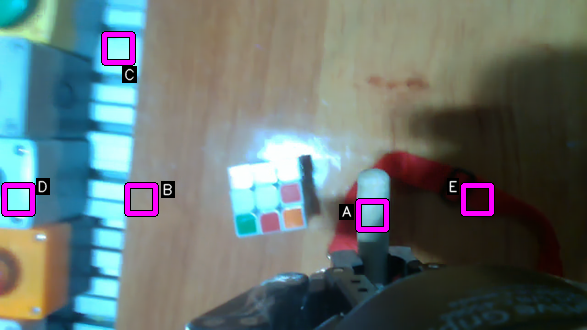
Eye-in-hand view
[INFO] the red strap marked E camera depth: 344 mm
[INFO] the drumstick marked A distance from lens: 162 mm
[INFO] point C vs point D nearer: point D
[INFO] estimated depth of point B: 379 mm
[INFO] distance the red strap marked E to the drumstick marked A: 218 mm
